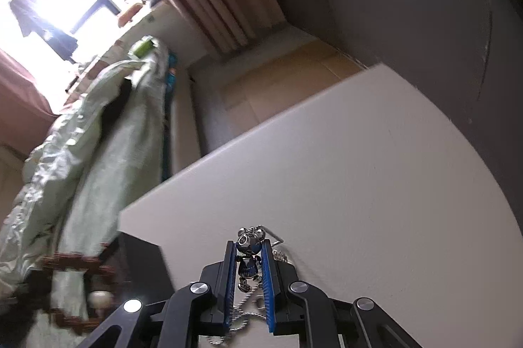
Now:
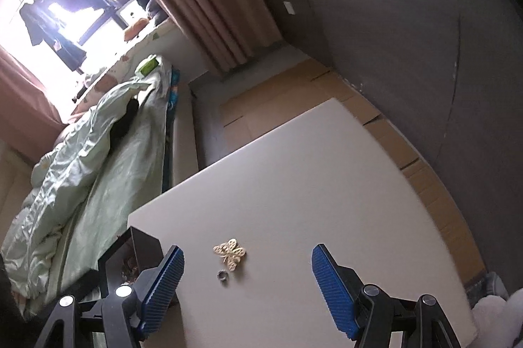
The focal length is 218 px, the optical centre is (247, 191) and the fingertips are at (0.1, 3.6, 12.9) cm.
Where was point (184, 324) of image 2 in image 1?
out of view
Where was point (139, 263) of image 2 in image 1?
[132, 278]
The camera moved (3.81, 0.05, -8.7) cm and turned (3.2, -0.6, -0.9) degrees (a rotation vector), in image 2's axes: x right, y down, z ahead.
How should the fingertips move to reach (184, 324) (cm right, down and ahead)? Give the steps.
In image 1: out of view, so can't triangulate
Depth by eye ≈ 23.4 cm
Right of the camera ≈ -8.0 cm
Down from the camera ≈ 17.2 cm
Offset = (right, down, depth) - fingertips = (-8.0, 17.2, 23.4) - (0.1, 3.6, 12.9) = (-8.1, 13.6, 10.5) cm
Would the fingertips close on that exact spot? no
